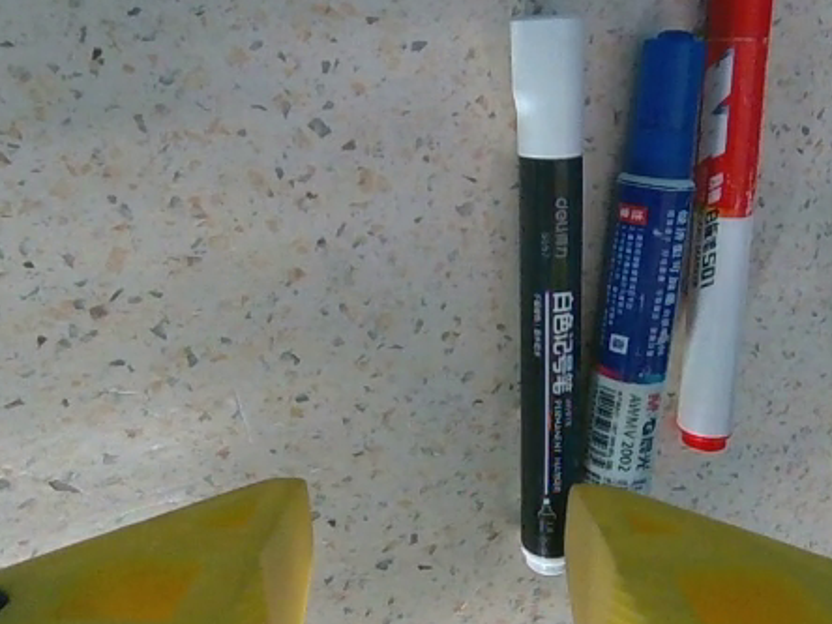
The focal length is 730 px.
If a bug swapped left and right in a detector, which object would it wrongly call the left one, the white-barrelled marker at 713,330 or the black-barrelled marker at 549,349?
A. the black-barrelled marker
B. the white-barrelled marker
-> B. the white-barrelled marker
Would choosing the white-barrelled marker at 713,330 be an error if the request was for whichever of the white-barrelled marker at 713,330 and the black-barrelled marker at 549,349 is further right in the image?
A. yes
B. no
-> B. no
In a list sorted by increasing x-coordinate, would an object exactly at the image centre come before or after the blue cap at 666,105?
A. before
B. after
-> A. before
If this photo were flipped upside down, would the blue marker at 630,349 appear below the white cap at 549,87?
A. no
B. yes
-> A. no
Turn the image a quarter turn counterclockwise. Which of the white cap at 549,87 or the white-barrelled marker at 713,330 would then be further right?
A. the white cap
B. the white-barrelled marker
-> B. the white-barrelled marker
